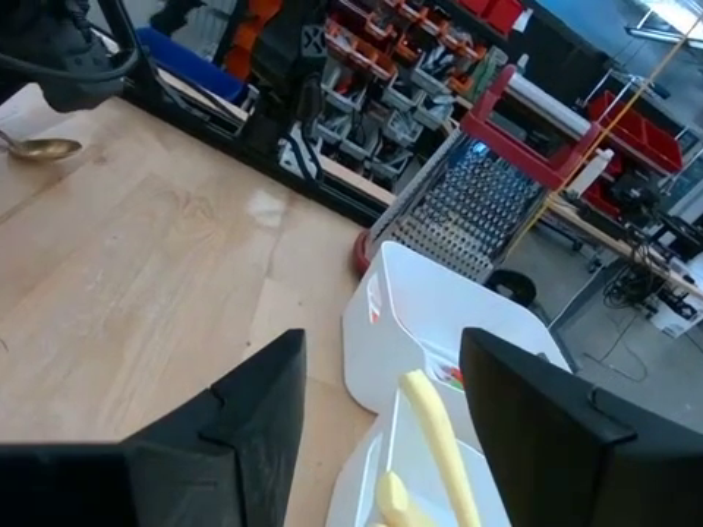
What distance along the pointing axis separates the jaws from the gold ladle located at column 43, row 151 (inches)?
around 12.2 inches
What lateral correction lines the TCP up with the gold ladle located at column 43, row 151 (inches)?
10.1 inches left
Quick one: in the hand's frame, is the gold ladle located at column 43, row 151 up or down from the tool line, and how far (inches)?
0.3 inches up
